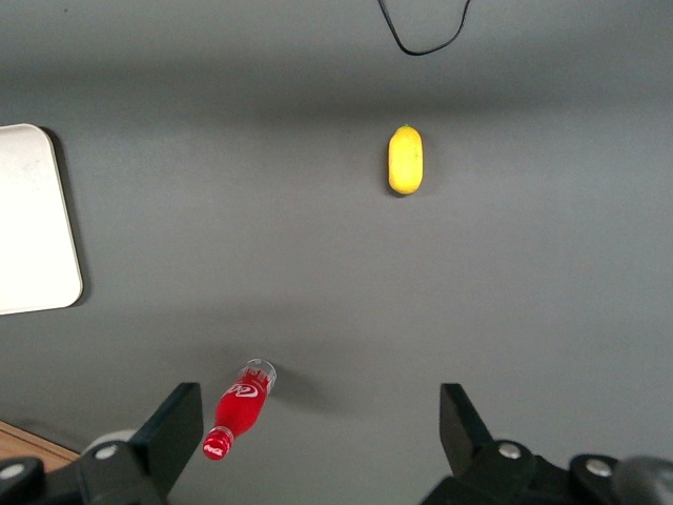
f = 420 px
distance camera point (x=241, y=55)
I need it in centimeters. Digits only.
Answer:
54.4
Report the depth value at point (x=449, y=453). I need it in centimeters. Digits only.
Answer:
12.9
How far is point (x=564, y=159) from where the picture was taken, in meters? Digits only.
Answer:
0.555
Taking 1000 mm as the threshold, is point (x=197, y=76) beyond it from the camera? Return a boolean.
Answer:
false
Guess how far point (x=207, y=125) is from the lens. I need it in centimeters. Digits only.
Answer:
56.1
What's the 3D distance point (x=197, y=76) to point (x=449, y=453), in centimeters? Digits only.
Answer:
55.9
